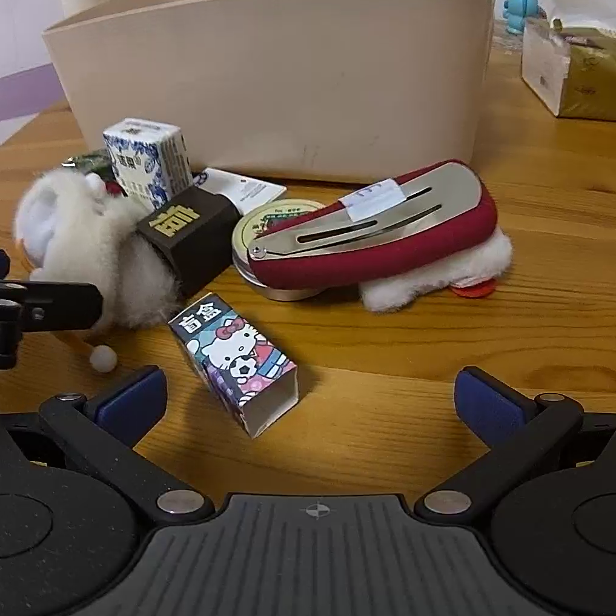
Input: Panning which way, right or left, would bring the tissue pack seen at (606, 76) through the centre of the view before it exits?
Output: right
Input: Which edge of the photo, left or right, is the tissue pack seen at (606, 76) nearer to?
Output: right
